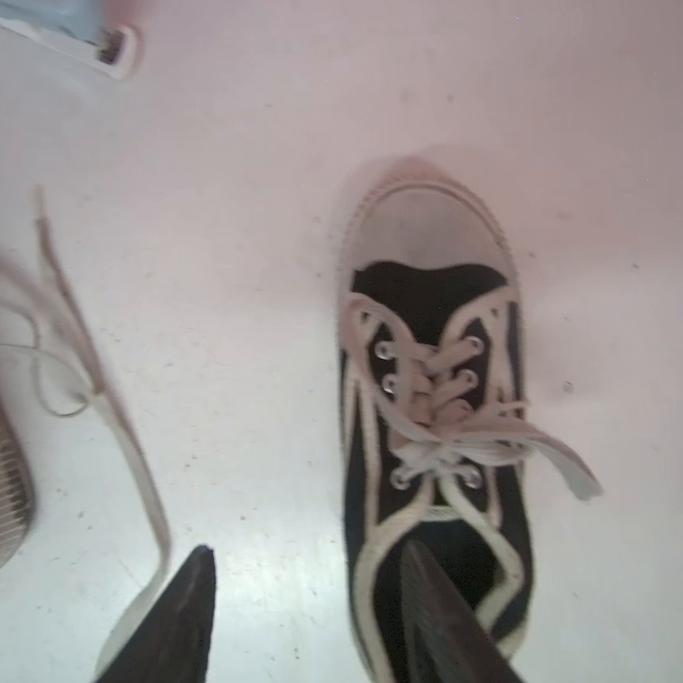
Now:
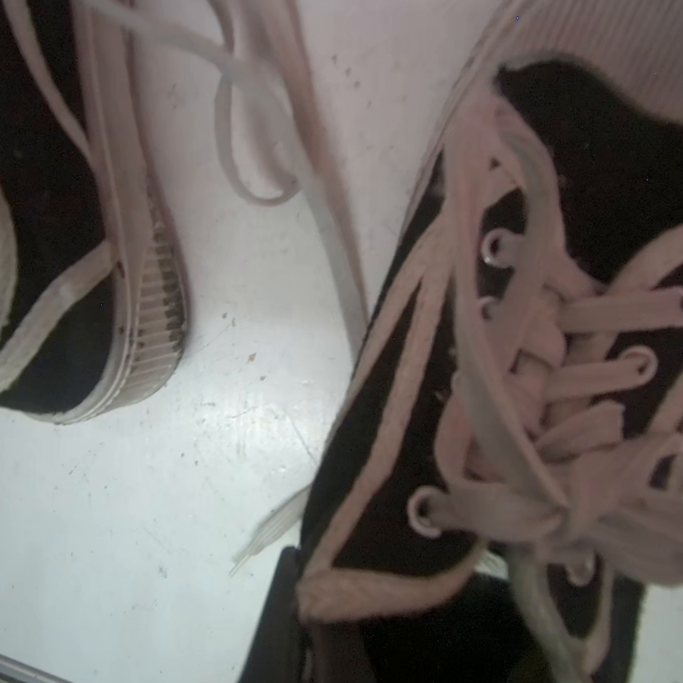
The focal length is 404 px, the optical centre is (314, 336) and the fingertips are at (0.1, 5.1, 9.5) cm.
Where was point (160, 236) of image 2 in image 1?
[6, 448]
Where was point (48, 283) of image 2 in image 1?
out of view
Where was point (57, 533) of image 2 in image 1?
out of view
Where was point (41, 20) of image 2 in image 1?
out of view
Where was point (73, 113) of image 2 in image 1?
out of view
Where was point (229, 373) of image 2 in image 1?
[66, 530]
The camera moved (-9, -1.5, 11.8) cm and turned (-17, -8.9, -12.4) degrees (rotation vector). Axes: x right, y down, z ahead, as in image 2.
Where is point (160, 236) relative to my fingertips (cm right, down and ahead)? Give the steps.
In image 1: (6, 448)
Lens distortion: small
Corrected for the turn = (6, 448) rotated by (17, 8.9, 12.4) degrees = (96, 267)
Shift in x = 96 - 160 = -64 px
Pixels from centre = 96 - 314 = -218 px
Depth = (focal length * move right - pixels from centre * move ahead) / shift = (404 * (-9) - (-218) * 11.8) / (-64) = (-3636 - (-2572.4)) / (-64) = -1063.6 / (-64) = 16.6 cm
Right of the camera: about -6.3 cm
Down from the camera: about -3.9 cm
From the fingertips = (right, down, depth) - fingertips = (-6.3, -3.9, 16.6) - (0.1, 5.1, 9.5) = (-6.4, -9.0, 7.1) cm
Between the fingers? no
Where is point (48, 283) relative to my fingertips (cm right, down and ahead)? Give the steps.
In image 1: out of view, so can't triangulate
Depth by eye: about 12.3 cm
Right of the camera = (x - centre x) * depth / focal length = (48 - 314) * 12.3 / 404 = -8.1 cm
Down from the camera = (y - centre y) * depth / focal length = (283 - 336) * 12.3 / 404 = -1.6 cm
From the fingertips = (right, down, depth) - fingertips = (-8.1, -1.6, 12.3) - (0.1, 5.1, 9.5) = (-8.2, -6.7, 2.8) cm
Between the fingers? no
